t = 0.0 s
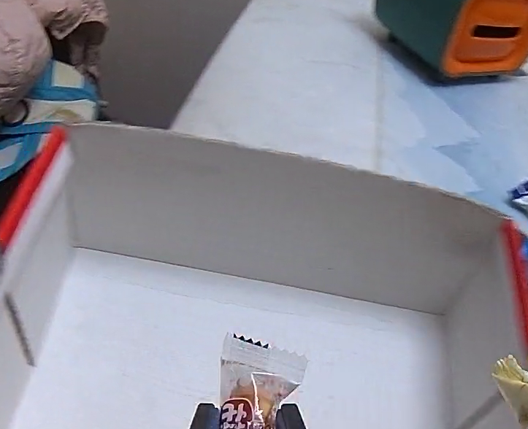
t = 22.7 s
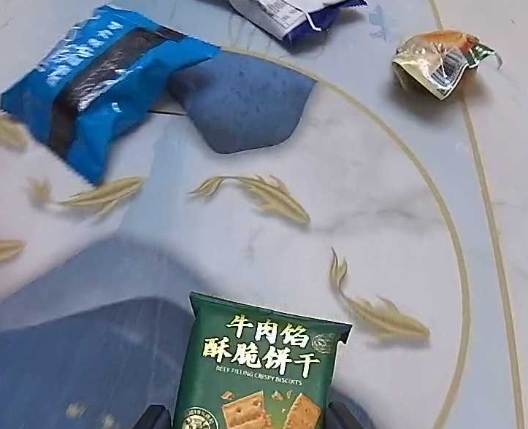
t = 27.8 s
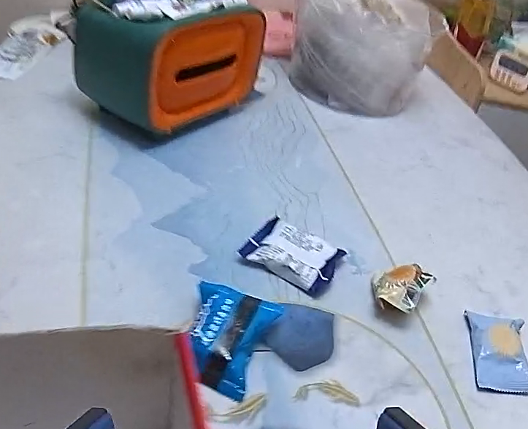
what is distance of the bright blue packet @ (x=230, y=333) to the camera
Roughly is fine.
380 mm

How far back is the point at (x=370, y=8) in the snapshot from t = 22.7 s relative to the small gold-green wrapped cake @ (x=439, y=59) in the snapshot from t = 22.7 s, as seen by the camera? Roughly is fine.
67 mm

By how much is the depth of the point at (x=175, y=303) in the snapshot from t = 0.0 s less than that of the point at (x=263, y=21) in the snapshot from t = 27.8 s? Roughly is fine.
277 mm

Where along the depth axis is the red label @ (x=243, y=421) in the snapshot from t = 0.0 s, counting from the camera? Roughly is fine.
137 mm

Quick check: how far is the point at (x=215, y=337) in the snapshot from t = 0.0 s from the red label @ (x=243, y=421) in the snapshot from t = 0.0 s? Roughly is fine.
207 mm

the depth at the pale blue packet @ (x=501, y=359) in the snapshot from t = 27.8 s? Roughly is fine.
431 mm

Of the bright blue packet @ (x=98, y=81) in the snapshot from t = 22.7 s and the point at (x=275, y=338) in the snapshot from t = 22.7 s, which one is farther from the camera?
the bright blue packet @ (x=98, y=81) in the snapshot from t = 22.7 s

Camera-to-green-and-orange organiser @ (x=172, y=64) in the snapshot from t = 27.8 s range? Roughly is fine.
554 mm

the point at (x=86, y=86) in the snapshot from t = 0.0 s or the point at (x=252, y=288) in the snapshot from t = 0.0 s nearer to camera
the point at (x=252, y=288) in the snapshot from t = 0.0 s

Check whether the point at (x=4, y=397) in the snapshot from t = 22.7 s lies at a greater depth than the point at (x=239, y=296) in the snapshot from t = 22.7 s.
nope

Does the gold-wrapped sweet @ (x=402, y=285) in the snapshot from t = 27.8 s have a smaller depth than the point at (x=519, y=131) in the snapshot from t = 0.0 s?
yep

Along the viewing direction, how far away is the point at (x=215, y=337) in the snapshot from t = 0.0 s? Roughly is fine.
341 mm

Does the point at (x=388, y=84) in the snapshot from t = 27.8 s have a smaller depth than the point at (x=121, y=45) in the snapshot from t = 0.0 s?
yep

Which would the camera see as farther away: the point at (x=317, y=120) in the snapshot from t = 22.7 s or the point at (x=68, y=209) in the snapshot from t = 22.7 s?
the point at (x=317, y=120) in the snapshot from t = 22.7 s

